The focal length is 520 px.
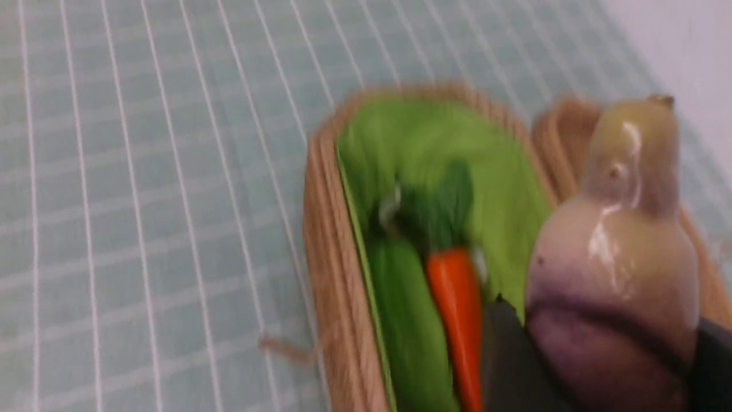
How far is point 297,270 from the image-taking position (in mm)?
466

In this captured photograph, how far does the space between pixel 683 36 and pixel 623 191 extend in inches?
23.75

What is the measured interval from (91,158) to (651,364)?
1.733 ft

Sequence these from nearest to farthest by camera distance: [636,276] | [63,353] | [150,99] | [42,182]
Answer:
1. [636,276]
2. [63,353]
3. [42,182]
4. [150,99]

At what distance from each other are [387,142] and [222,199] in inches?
7.18

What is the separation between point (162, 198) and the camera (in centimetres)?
48.9

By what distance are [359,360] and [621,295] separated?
22.8cm

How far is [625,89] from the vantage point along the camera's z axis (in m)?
0.671

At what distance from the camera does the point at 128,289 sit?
435 millimetres

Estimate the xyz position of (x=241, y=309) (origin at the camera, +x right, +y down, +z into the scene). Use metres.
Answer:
(-0.115, 0.079, 0.439)

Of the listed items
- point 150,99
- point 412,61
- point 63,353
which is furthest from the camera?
point 412,61

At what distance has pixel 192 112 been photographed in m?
0.553

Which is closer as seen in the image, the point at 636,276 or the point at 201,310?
the point at 636,276

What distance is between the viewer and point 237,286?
450 millimetres

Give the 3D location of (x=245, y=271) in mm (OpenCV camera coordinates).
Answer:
(-116, 50, 460)

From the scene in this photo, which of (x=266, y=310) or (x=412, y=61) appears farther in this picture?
(x=412, y=61)

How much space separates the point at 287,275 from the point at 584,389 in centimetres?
38.7

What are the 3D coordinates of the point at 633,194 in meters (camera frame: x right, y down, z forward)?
(0.047, -0.004, 0.095)

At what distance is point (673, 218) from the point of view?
0.099m

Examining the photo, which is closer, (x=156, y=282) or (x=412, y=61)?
(x=156, y=282)

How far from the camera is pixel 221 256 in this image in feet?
1.523

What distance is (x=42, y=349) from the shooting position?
0.397 m

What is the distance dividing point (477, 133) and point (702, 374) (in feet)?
1.234
